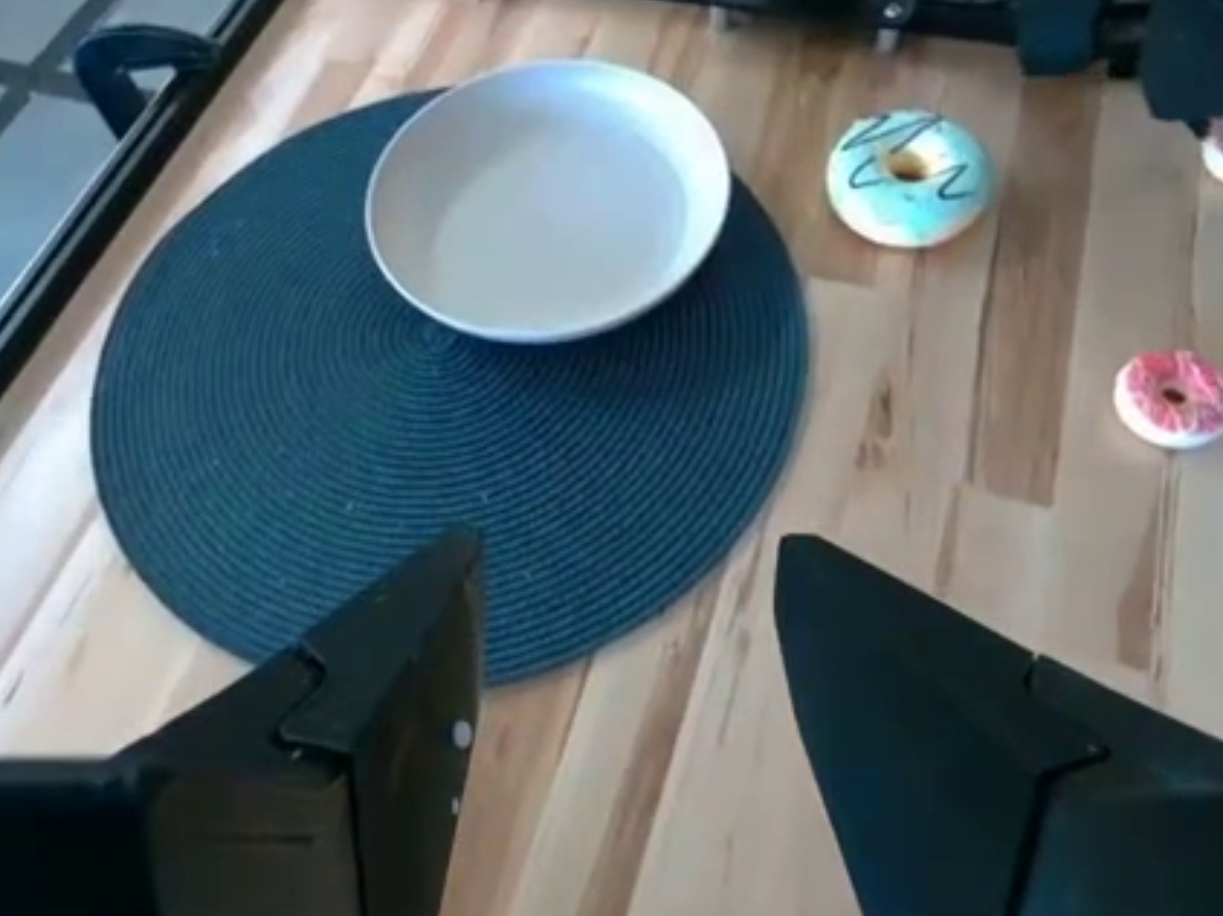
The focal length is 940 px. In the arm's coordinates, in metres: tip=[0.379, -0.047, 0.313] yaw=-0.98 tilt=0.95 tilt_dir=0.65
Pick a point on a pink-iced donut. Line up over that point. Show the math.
Pink-iced donut: pixel (1172, 389)
Spot straight below the gripper: (655, 913)
Error right in the picture ~ 0.253 m
Error up in the picture ~ 0.211 m
Picture right, in the arm's axes = (cos(yaw), sin(yaw)) = (cos(-0.98), sin(-0.98)) = (0.557, -0.830)
Picture up, in the arm's axes = (-sin(yaw), cos(yaw)) = (0.830, 0.557)
Move = error right * picture right + error up * picture up = 0.253 * (0.557, -0.830) + 0.211 * (0.830, 0.557) = (0.316, -0.092) m
Goal = tip + move = (0.379, -0.047) + (0.316, -0.092) = (0.695, -0.139) m
Length of the move = sqrt(0.316**2 + (-0.092)**2) = 0.329 m
Lined up to begin with (within 0.02 m)? 0.329 >= 0.02, so no
